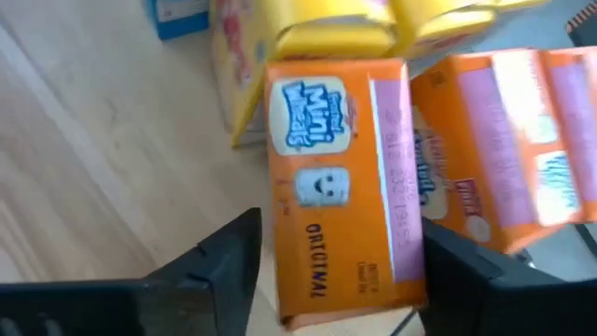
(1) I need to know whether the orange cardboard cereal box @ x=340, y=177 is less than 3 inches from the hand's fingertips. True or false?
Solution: True
